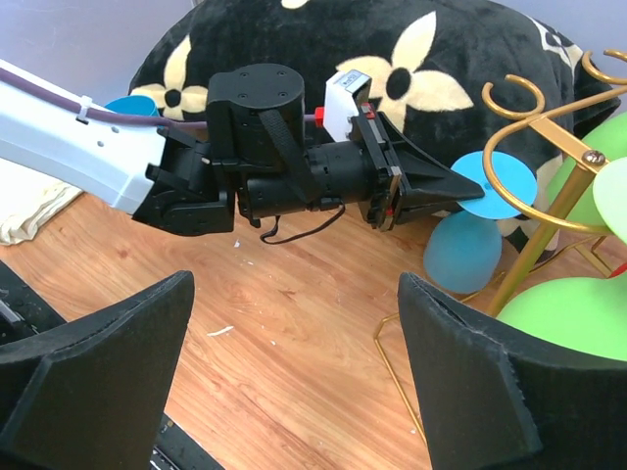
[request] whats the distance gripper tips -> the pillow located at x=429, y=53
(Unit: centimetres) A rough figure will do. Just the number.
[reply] 39
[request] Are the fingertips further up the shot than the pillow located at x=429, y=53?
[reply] no
